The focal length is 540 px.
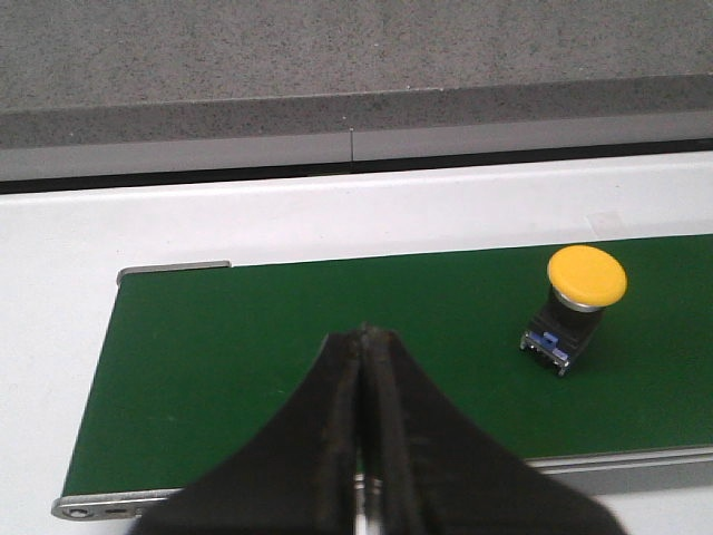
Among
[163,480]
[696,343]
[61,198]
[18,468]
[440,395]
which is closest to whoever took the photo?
[440,395]

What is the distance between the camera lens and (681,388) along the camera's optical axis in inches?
12.47

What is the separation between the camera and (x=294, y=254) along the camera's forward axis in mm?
480

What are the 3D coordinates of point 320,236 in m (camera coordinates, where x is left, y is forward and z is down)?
(0.034, 0.493, -0.005)

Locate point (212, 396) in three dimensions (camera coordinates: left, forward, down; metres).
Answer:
(0.086, 0.323, 0.090)

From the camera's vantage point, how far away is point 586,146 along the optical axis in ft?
1.82

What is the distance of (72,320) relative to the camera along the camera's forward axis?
43.9cm

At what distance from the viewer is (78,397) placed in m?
0.40

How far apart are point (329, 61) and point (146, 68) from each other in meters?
0.17

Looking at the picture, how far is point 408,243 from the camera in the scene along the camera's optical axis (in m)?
0.49

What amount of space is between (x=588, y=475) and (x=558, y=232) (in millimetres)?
211

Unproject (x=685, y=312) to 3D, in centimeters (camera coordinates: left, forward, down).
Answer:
(-20.9, 35.1, 4.4)

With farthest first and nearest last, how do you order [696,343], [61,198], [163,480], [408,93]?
1. [61,198]
2. [408,93]
3. [696,343]
4. [163,480]

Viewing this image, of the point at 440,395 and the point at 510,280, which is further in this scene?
the point at 510,280

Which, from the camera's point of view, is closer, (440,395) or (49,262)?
(440,395)

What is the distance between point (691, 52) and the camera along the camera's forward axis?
0.51 m

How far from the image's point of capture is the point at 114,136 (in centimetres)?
49.3

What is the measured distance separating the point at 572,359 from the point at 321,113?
295 millimetres

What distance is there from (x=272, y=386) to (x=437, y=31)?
389 mm

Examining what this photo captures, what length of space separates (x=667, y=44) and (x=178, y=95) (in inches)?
17.79

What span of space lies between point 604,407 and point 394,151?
1.030ft

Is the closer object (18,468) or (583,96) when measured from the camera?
(18,468)

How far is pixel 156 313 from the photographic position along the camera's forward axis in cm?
36.2
